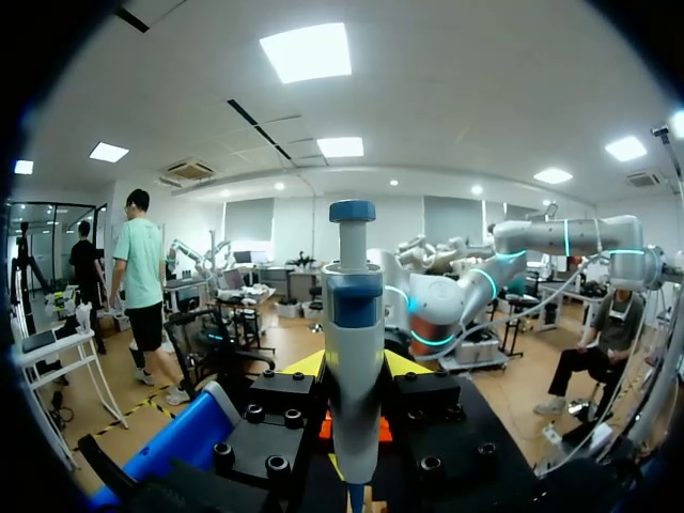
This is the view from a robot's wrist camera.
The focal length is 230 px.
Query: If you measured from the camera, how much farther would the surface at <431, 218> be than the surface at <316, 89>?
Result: 362 cm.
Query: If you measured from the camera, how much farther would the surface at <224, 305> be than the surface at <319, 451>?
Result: 127 cm.
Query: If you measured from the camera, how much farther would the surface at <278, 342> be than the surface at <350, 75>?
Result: 132 cm.
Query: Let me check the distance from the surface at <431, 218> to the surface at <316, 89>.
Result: 426 cm.
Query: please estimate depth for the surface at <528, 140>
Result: 189 cm.
